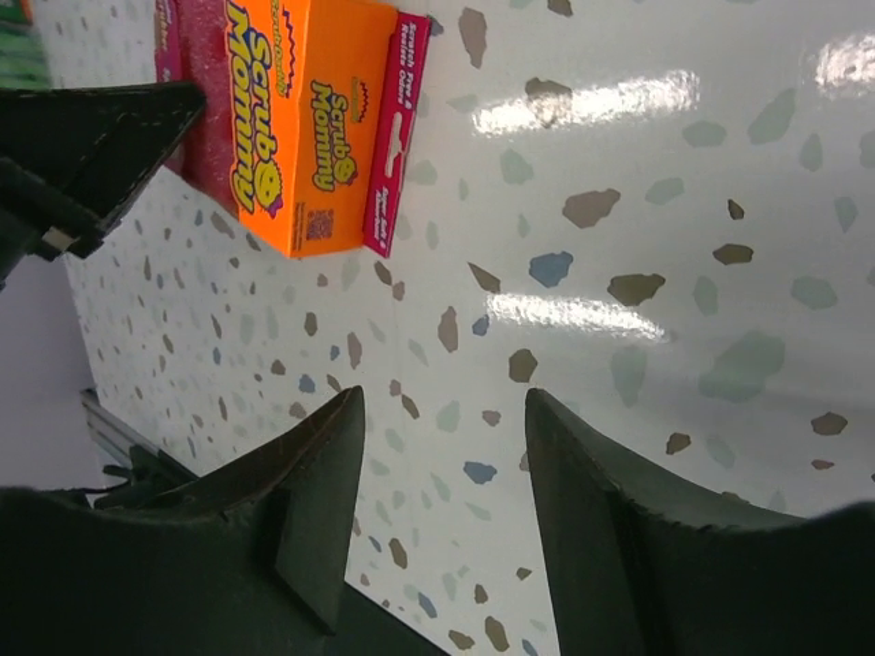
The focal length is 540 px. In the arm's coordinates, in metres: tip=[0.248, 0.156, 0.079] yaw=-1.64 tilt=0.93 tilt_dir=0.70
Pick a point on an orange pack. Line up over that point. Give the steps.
Orange pack: at (305, 58)
Where the gripper would land: (571, 349)
Gap right in the image ≈ -0.084 m
Gap up in the image ≈ 0.102 m
Image right, in the arm's axes = (cos(yaw), sin(yaw)) = (cos(-1.64), sin(-1.64)) = (-0.069, -0.998)
Image up, in the arm's axes = (-sin(yaw), cos(yaw)) = (0.998, -0.069)
Move = gap right × image right + gap up × image up = -0.084 × (-0.069, -0.998) + 0.102 × (0.998, -0.069) = (0.108, 0.077) m
Target = tip + move = (0.248, 0.156) + (0.108, 0.077) = (0.356, 0.233) m
Length of the move = √(0.108² + 0.077²) = 0.133 m
Lined up already (within 0.02 m)? 0.133 ≥ 0.02, so no
